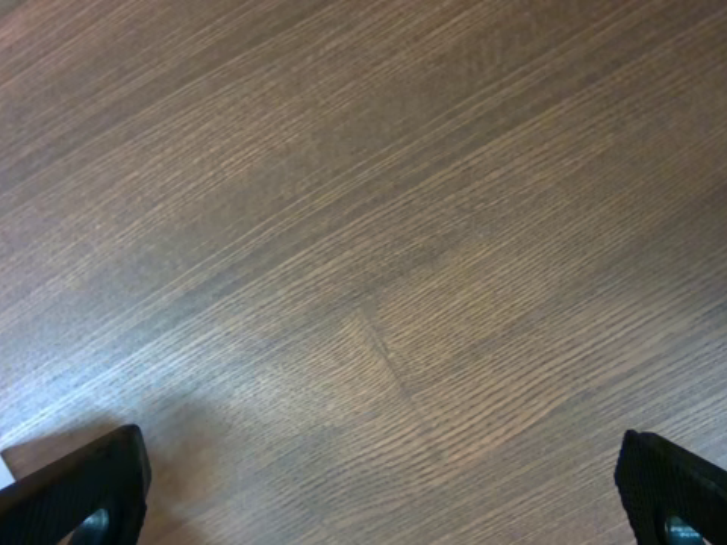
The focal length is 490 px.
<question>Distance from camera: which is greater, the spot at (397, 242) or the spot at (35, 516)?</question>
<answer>The spot at (397, 242) sits farther back.</answer>
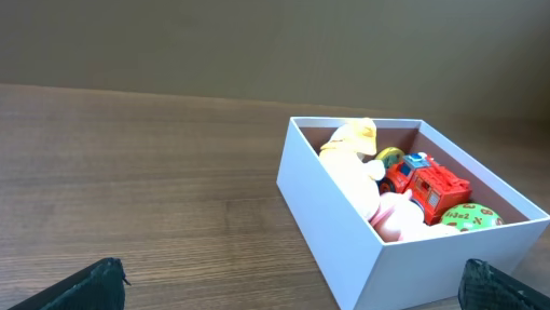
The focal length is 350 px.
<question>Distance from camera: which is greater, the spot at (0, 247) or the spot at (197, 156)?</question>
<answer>The spot at (197, 156) sits farther back.</answer>
